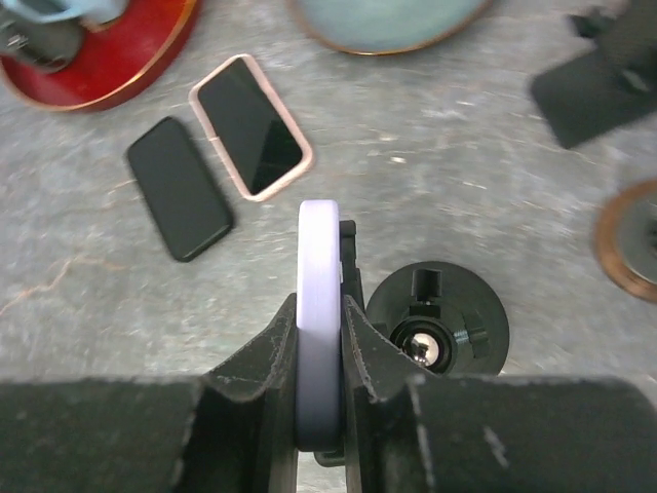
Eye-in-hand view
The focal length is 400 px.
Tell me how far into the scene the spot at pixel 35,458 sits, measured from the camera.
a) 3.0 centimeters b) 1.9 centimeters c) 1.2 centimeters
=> a
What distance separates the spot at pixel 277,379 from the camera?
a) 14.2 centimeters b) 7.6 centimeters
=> b
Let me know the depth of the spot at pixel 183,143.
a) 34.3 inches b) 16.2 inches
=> b
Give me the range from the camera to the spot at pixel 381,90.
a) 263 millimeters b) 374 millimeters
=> b
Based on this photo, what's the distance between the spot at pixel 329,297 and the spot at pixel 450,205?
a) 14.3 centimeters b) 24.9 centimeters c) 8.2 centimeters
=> b
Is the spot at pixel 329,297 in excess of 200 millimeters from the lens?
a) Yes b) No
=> b
